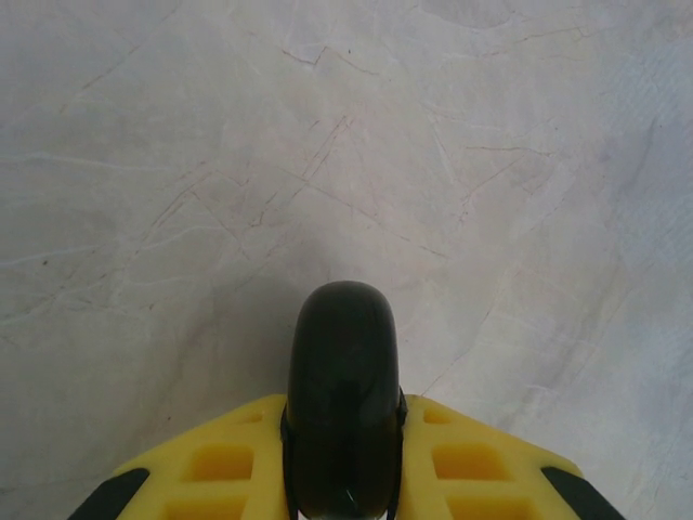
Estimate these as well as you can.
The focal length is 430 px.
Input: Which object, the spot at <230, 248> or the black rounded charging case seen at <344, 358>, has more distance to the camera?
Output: Looks like the spot at <230, 248>.
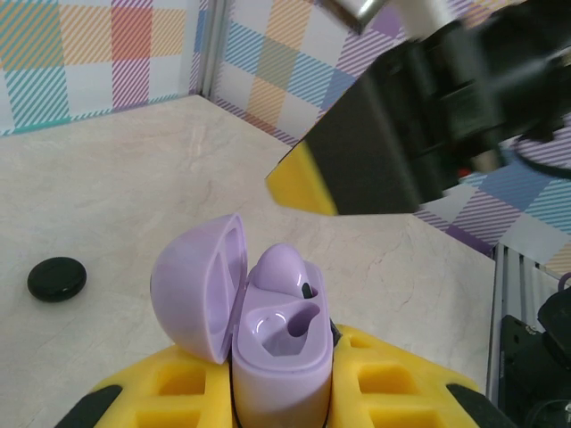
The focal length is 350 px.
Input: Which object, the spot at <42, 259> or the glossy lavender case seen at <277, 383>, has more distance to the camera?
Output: Looks like the spot at <42, 259>.
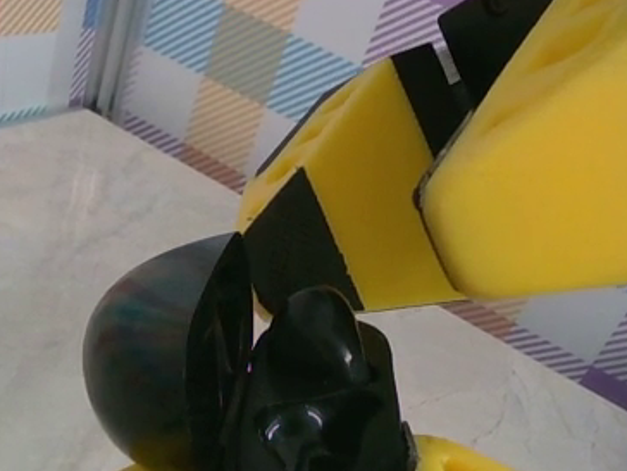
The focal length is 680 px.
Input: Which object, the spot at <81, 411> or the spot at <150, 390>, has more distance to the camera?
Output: Looks like the spot at <81, 411>.
